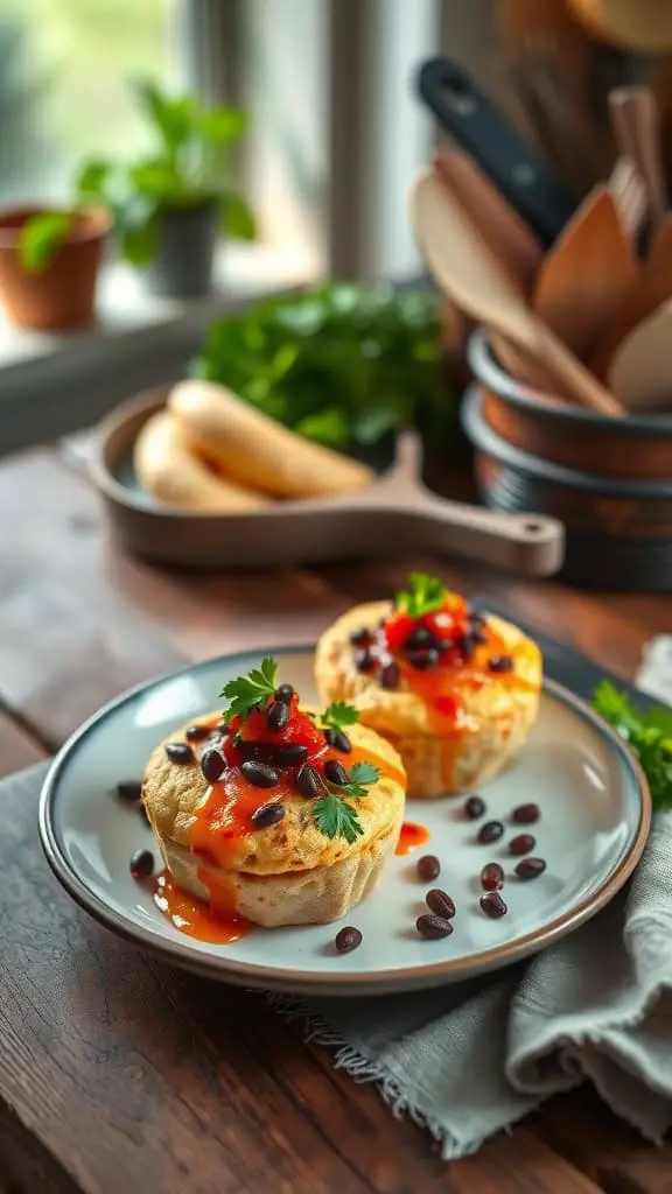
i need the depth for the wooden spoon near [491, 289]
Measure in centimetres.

Approximately 107.0 centimeters

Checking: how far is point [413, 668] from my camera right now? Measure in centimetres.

Approximately 89.6 centimeters

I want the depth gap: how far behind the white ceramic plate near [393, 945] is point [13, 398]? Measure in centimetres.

Approximately 59.7 centimeters

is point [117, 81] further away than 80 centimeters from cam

Yes

